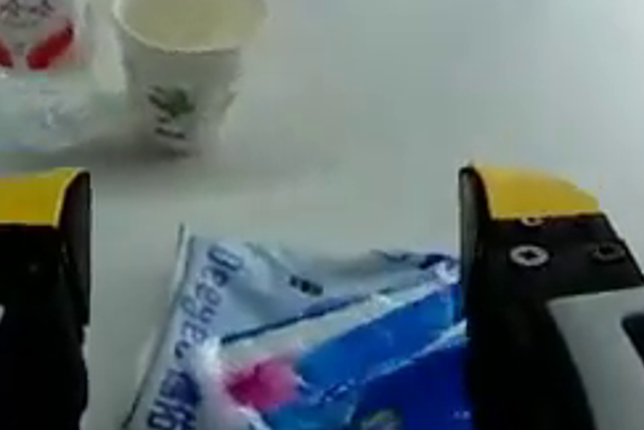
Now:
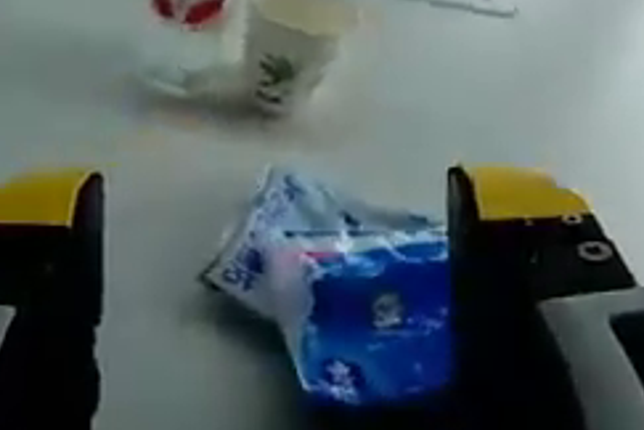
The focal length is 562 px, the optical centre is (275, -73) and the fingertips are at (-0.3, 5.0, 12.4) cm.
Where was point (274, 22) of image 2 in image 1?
[150, 46]
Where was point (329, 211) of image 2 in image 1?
[278, 284]
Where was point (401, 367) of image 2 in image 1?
out of view
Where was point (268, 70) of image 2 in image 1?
[161, 105]
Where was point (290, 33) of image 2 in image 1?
[174, 57]
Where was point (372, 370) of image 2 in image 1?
out of view
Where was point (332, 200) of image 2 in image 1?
[279, 266]
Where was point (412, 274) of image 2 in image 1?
[409, 381]
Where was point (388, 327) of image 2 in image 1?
out of view
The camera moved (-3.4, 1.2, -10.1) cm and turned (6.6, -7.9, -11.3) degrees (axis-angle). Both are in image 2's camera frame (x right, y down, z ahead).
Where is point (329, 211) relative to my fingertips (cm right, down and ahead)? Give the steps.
Match in image 1: (278, 284)
Lens distortion: too large to triangulate
Depth by eye ≈ 28.4 cm
Right of the camera ≈ 3.0 cm
Down from the camera ≈ 15.8 cm
Offset = (right, down, depth) - fingertips = (3.0, 15.8, 28.4) - (-0.3, 5.0, 12.4) = (3.3, 10.8, 16.0) cm
Is that point where the fingertips would close? no
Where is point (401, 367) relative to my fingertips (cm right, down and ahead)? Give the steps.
Match in image 1: out of view, so can't triangulate
Depth by eye ≈ 17.6 cm
Right of the camera ≈ 5.2 cm
Down from the camera ≈ 18.3 cm
Offset = (right, down, depth) - fingertips = (5.2, 18.3, 17.6) - (-0.3, 5.0, 12.4) = (5.5, 13.3, 5.2) cm
Is that point where the fingertips would close? no
